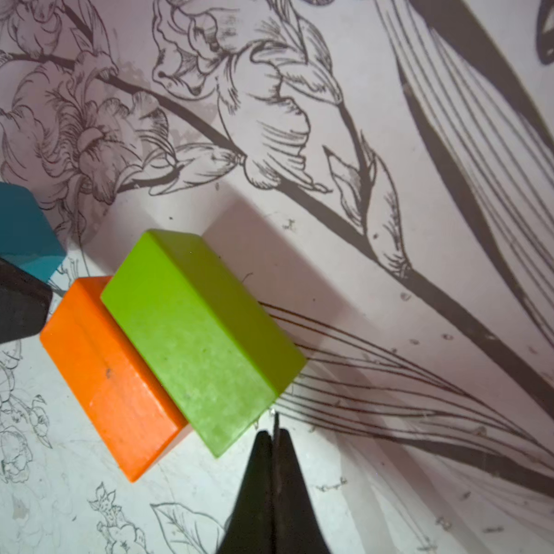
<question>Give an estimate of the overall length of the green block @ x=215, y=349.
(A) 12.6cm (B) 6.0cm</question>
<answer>(B)</answer>
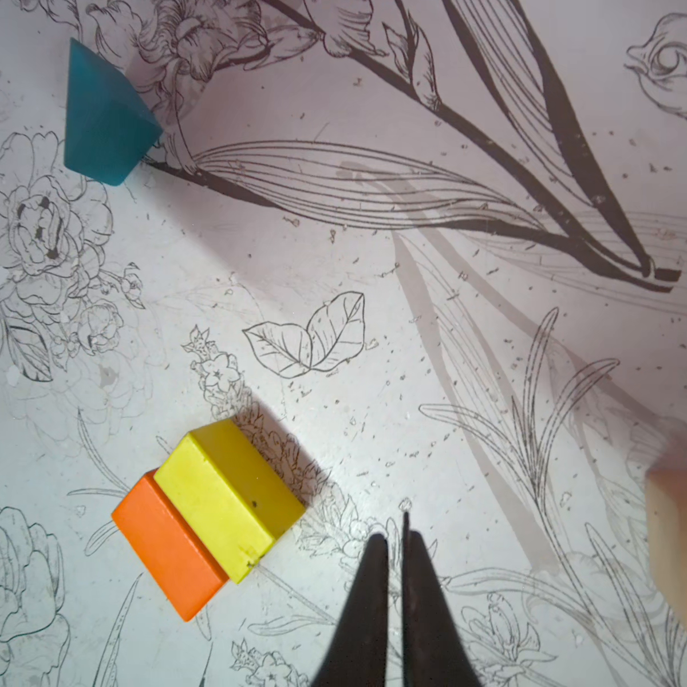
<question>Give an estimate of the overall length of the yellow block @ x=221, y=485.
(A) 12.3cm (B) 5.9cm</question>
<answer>(B)</answer>
